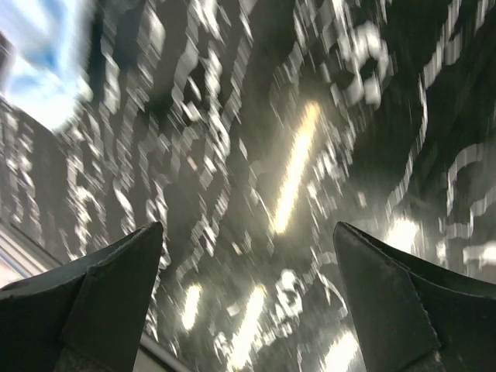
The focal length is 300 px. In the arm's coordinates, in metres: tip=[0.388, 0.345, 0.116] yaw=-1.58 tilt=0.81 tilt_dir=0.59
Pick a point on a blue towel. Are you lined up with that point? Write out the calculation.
Blue towel: at (45, 31)
Spot straight below the gripper: (315, 188)
Error right in the picture ~ -0.273 m
Error up in the picture ~ 0.142 m
Picture right, in the arm's axes = (cos(yaw), sin(yaw)) = (cos(-1.58), sin(-1.58)) = (-0.009, -1.000)
Picture up, in the arm's axes = (-sin(yaw), cos(yaw)) = (1.000, -0.009)
Move = error right * picture right + error up * picture up = -0.273 * (-0.009, -1.000) + 0.142 * (1.000, -0.009) = (0.144, 0.272) m
Goal = tip + move = (0.388, 0.345) + (0.144, 0.272) = (0.532, 0.617) m
Length of the move = sqrt(0.144**2 + 0.272**2) = 0.308 m
Lined up (within 0.02 m)? 0.308 >= 0.02, so no
